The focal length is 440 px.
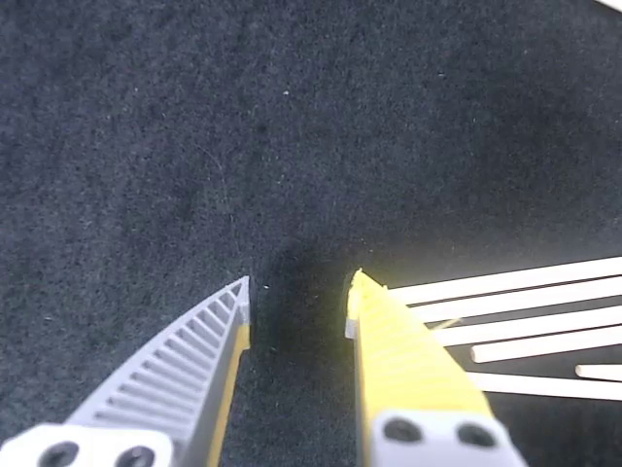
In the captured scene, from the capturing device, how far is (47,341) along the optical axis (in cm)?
13.8

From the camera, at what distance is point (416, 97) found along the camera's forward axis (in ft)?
0.47

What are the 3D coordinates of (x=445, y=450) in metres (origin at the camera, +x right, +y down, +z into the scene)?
(0.025, 0.038, 0.075)

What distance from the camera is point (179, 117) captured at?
0.454ft

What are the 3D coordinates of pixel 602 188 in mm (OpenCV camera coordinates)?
(102, -13, 149)

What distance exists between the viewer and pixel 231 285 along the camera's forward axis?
0.421ft

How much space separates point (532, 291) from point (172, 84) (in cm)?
13.5

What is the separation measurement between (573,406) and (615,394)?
1.5 cm

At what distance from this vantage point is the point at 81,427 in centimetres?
7.3

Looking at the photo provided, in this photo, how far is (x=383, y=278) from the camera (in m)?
0.14

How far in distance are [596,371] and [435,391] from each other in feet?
0.31

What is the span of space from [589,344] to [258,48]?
0.482 feet

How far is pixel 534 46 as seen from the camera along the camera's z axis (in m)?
0.15

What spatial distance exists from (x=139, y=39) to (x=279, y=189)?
0.06 metres

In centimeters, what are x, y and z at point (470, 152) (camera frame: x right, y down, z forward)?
(5.6, -2.5, 14.6)

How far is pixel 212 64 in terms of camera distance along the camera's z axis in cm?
13.9

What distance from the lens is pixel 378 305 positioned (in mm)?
125

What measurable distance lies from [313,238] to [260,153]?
1.27 inches

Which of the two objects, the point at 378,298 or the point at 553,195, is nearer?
the point at 378,298
